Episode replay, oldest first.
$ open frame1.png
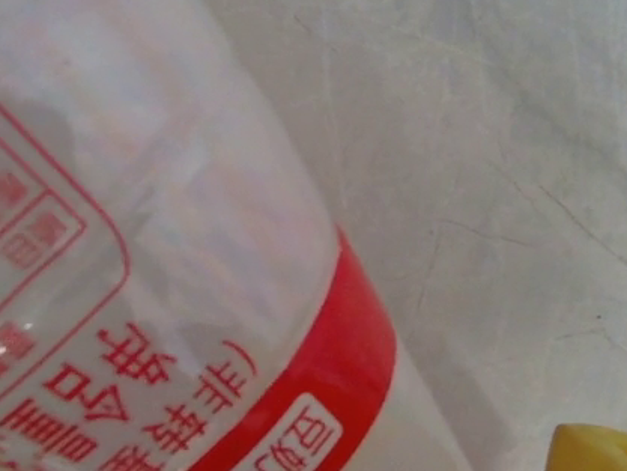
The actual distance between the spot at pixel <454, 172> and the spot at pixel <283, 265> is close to 5.0 cm.
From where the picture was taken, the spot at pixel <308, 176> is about 9.5 cm away.
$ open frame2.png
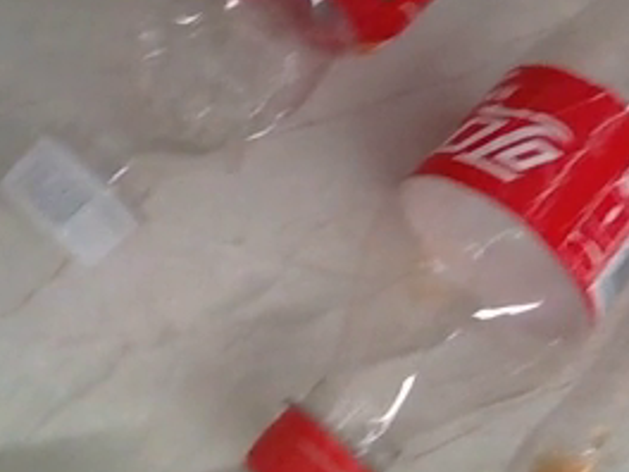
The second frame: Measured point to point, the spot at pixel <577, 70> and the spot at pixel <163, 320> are 12.7 cm apart.
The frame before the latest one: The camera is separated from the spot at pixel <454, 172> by 10.5 cm.
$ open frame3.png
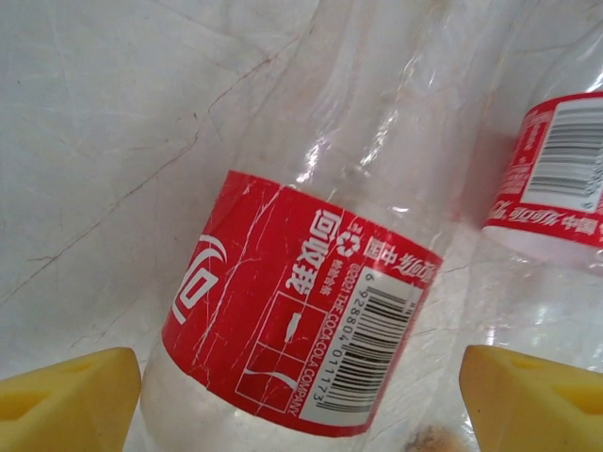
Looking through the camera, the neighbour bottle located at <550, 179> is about 11.0 cm away.
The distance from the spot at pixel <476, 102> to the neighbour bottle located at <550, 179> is 5.0 cm.
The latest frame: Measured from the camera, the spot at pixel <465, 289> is 15.1 cm away.
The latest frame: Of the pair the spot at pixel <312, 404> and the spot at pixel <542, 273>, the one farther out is the spot at pixel <542, 273>.
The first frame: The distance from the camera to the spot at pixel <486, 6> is 10.2 cm.
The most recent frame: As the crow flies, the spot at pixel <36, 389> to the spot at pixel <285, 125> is 10.0 cm.
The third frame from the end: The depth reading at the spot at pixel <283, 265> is 6.6 cm.
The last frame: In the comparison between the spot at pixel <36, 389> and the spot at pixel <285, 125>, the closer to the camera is the spot at pixel <36, 389>.
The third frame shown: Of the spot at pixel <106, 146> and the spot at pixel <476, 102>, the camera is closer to the spot at pixel <106, 146>.
